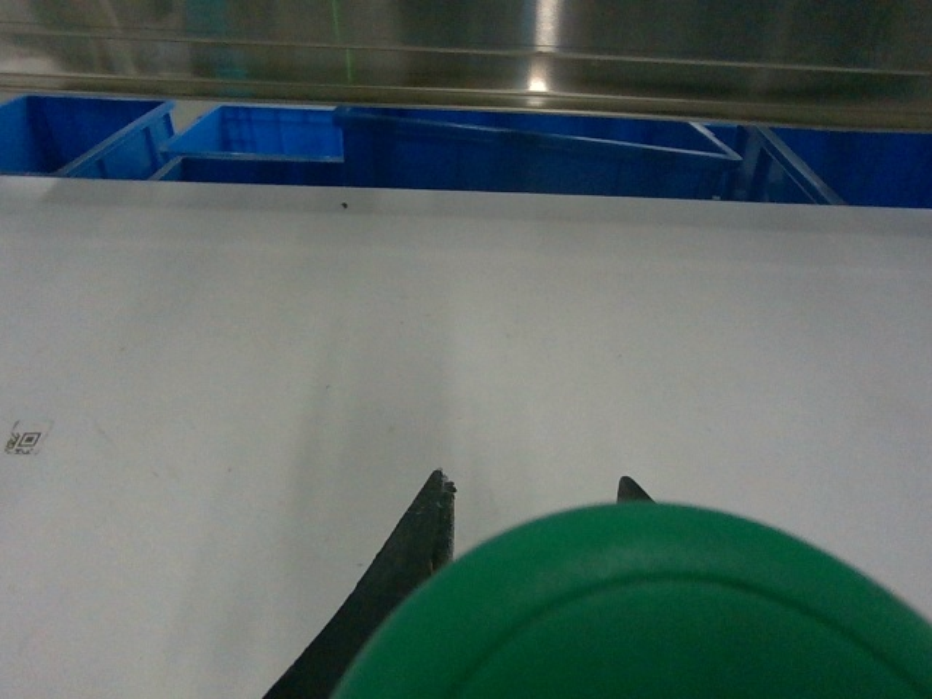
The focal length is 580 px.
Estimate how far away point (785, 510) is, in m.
0.271
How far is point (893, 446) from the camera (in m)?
0.299
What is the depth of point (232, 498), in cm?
26.4
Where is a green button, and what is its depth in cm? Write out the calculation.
Position in the image: (641, 610)
Endpoints: (407, 598), (897, 598)
Span in the image = 897 - 407 = 490 px
Real span ≈ 4.9 cm
Distance from the camera = focal length · real span / span in the image = 580 · 4.9 / 490 = 5.8 cm
